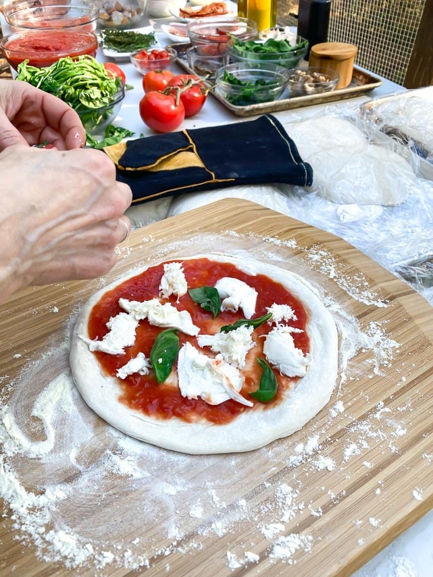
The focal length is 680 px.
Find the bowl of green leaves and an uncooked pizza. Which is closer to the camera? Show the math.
Bowl of green leaves: pixel (80, 88), depth ≈ 106.2 cm
Uncooked pizza: pixel (206, 355), depth ≈ 76.6 cm
Depths: 76.6 < 106.2
Closer: uncooked pizza
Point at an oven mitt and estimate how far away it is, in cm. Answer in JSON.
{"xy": [209, 159], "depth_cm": 98.1}
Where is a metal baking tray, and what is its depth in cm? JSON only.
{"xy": [284, 101], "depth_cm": 116.7}
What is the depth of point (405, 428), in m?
0.708
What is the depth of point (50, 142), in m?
0.863
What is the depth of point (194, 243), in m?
0.895
